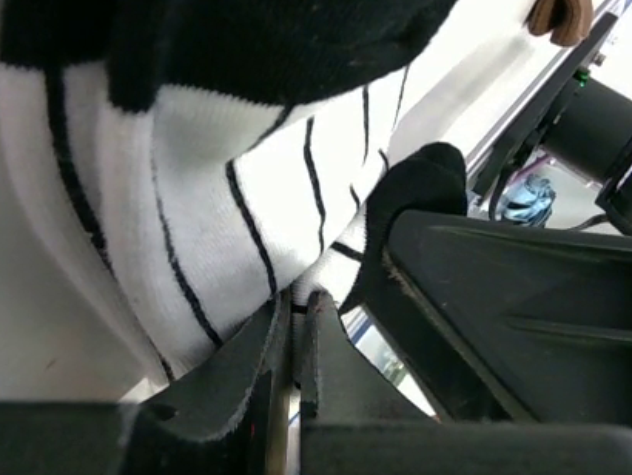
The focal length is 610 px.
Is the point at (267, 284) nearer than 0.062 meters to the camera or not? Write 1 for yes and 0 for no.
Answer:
0
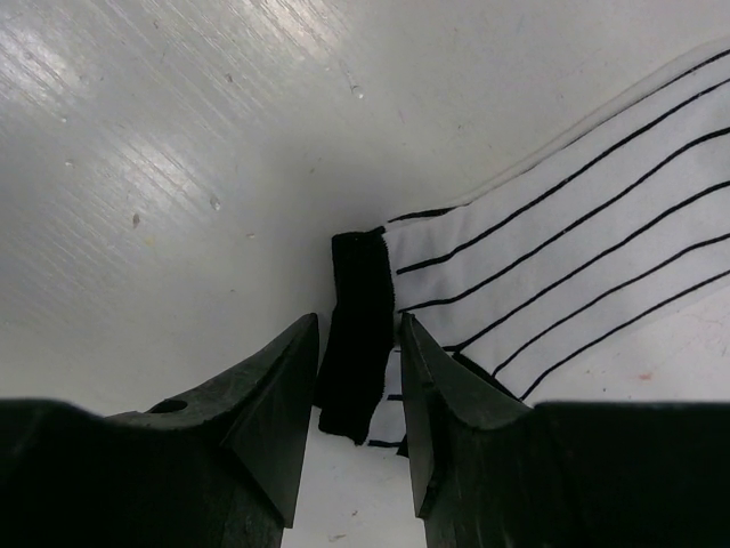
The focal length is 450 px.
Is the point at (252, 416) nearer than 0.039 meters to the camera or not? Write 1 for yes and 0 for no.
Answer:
0
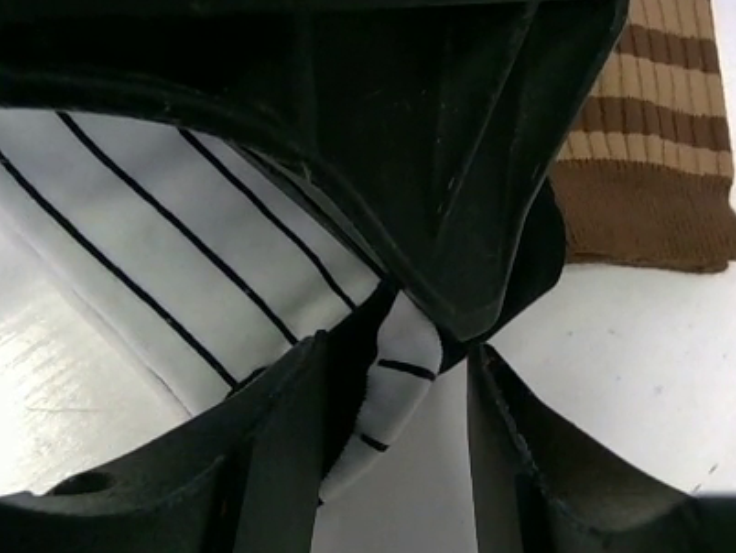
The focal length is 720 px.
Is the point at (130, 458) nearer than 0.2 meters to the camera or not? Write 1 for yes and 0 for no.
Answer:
1
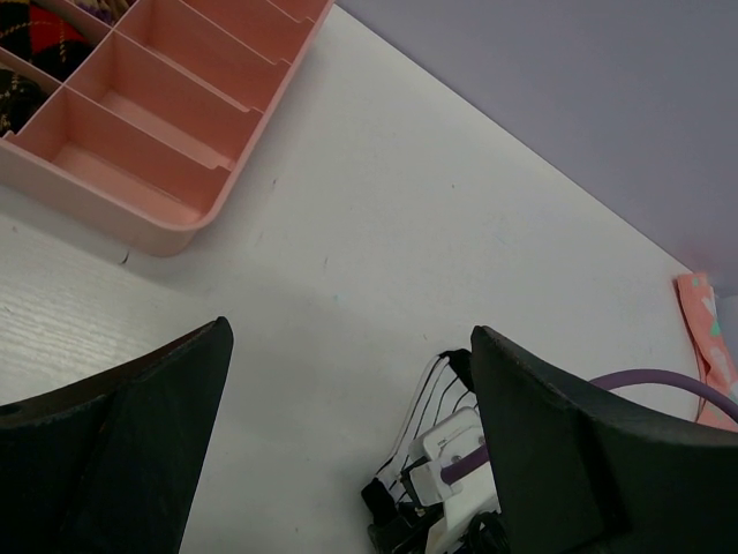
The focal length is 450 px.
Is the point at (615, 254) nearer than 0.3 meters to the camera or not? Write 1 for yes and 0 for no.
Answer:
0
